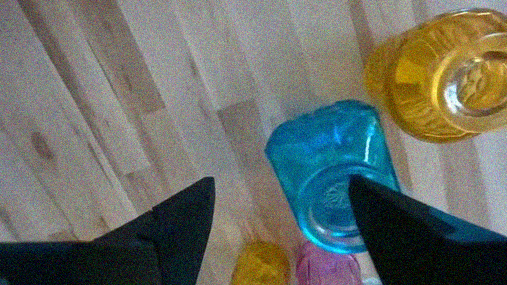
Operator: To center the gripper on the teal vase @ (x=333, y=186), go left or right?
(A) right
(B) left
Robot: A
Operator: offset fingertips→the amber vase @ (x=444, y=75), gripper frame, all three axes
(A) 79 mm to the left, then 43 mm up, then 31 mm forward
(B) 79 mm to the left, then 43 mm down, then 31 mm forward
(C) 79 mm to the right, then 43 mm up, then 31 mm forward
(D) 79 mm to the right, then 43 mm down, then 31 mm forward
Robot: C
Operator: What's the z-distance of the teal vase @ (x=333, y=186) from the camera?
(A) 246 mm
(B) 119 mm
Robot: B
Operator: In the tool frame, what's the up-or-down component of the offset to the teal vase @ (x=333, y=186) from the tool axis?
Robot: 6 mm down.
